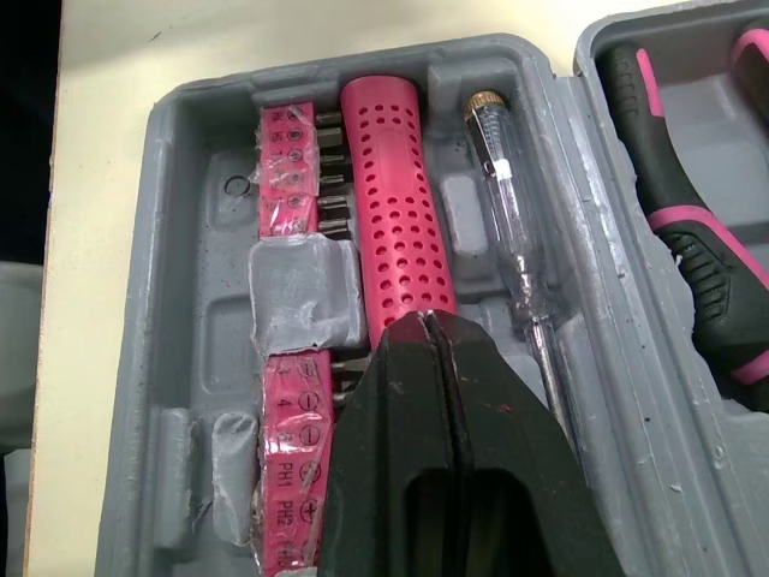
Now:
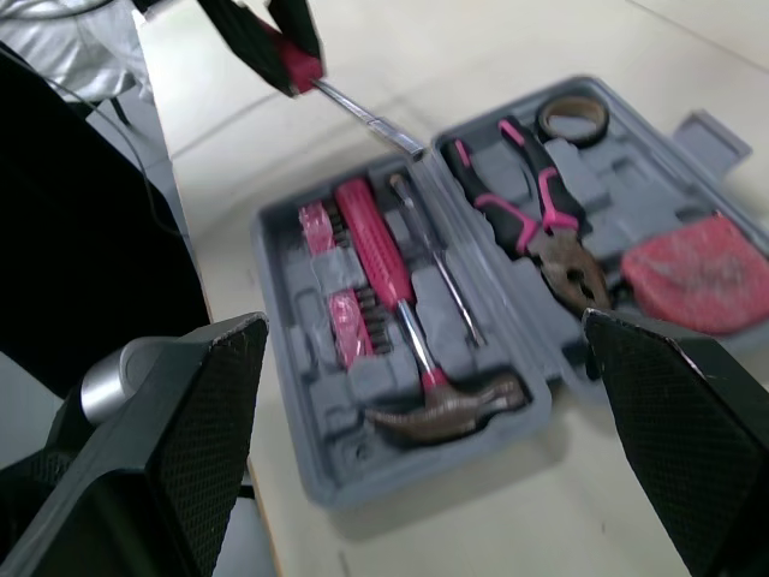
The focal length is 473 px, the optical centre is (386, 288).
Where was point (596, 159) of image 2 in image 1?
out of view
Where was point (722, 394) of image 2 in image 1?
on the gripper
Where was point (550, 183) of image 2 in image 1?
out of view
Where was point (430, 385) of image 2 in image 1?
out of view
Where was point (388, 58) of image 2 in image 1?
out of view
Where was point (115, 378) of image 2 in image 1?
out of view
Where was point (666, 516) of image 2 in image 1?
on the gripper
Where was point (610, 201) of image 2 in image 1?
out of view
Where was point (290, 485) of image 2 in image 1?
out of view
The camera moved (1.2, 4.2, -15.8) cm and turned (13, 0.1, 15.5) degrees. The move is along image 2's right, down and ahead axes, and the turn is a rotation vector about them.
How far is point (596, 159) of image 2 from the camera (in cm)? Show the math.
Match in image 1: out of view, so can't triangulate
Depth ≈ 28.2 cm
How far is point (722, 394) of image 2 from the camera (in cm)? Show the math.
Match in image 1: it moves with the camera, so can't triangulate
Depth ≈ 6.3 cm
